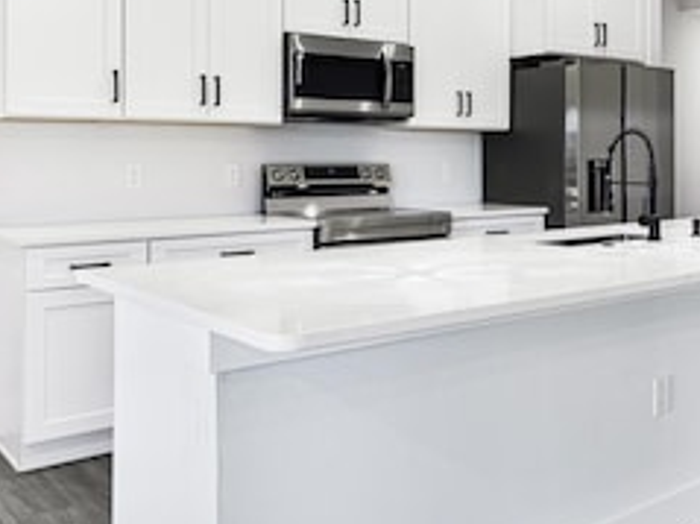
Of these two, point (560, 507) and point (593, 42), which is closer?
point (560, 507)

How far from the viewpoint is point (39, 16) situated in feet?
12.6

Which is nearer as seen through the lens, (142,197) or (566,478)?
(566,478)

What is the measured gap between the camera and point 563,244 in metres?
2.99

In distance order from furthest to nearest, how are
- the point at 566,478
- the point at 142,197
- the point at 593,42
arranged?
1. the point at 593,42
2. the point at 142,197
3. the point at 566,478

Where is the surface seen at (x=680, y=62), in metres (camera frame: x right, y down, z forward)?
(2.61, -1.57, 6.67)

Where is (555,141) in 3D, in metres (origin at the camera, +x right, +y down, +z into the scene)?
(1.19, -0.70, 5.07)

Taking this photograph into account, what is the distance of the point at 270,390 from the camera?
2.00m

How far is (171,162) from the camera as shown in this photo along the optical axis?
14.9ft

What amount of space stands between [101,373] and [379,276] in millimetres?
1916

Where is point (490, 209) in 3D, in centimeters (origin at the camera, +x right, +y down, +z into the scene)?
(82, -31, 512)

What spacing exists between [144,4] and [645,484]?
288 cm

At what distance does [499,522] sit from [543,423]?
278 millimetres

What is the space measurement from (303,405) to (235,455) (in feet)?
0.57

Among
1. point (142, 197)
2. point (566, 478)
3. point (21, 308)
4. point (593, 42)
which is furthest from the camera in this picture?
point (593, 42)

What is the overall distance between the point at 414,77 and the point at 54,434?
2.45m

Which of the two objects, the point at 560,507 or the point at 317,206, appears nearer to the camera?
the point at 560,507

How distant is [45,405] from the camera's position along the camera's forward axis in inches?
147

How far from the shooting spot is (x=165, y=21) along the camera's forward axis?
4.11 m

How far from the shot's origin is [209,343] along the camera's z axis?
1896mm

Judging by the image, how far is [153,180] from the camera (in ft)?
14.8

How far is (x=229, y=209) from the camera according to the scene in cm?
473

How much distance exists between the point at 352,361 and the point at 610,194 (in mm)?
3502
